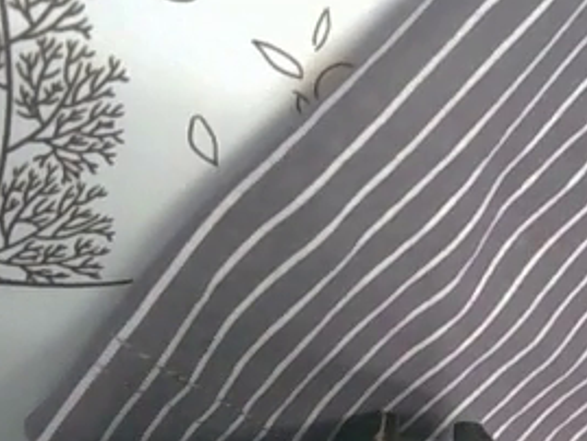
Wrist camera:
Compared with point (164,123), point (540,433) is farther from the lens by 4.6 centimeters.
The Euclidean distance from point (540,433) to point (228,319) measures 7.2 centimeters.
Along the camera's viewing axis, point (304,258) is 12.4 centimeters out.
